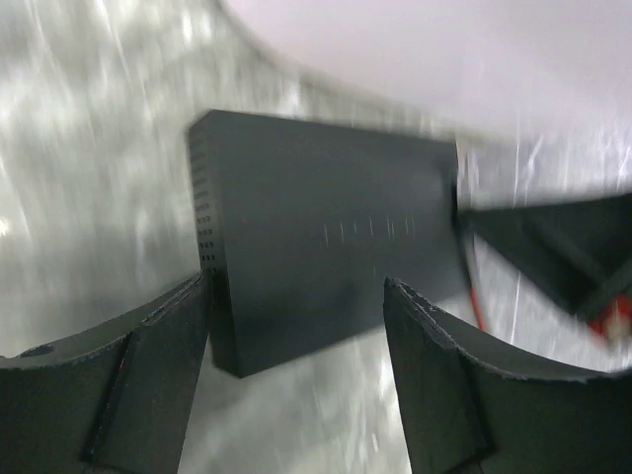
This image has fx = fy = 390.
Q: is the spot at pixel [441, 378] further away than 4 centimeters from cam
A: yep
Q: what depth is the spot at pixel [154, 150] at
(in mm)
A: 151 millimeters
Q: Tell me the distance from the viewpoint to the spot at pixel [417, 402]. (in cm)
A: 10.3 centimeters
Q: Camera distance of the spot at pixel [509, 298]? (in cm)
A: 31.4 centimeters
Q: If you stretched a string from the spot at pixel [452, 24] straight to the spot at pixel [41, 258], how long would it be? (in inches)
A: 6.3 inches
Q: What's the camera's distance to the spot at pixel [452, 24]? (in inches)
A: 5.2 inches
